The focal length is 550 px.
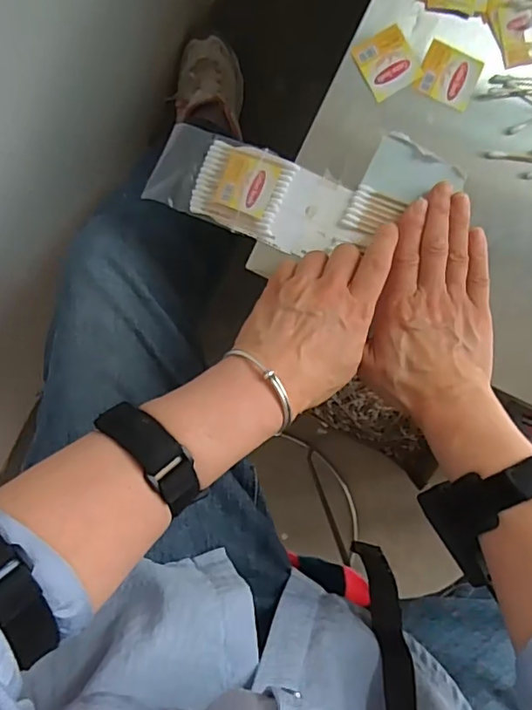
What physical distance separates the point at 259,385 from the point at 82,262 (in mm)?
210

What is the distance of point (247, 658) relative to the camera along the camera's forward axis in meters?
0.337

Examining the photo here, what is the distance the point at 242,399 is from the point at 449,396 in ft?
0.487

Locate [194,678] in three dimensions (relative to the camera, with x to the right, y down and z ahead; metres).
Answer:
(-0.043, 0.194, 0.330)

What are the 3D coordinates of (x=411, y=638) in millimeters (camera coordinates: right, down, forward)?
(103, 202, 392)

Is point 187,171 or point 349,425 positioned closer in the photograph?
point 187,171

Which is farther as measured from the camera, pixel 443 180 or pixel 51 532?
pixel 443 180

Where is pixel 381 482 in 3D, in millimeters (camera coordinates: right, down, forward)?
(184, 204, 877)

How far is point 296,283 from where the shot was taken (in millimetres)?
377

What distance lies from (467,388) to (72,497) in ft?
0.864

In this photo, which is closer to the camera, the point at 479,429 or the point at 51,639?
the point at 51,639

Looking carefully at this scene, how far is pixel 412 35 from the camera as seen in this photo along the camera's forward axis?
40.8 cm

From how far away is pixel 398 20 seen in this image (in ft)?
1.331

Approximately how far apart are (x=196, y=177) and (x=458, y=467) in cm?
28.8

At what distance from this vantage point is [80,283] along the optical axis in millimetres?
451

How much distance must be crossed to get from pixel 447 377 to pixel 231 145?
9.37 inches

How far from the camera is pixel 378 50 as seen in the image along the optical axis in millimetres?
405

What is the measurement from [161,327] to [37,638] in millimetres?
251

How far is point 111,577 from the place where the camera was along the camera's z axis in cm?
28.2

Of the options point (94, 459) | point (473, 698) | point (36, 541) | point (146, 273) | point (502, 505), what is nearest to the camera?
point (36, 541)

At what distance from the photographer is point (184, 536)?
15.90 inches

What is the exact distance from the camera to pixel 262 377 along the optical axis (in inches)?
13.34

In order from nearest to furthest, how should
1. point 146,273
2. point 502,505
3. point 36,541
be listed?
point 36,541 < point 502,505 < point 146,273
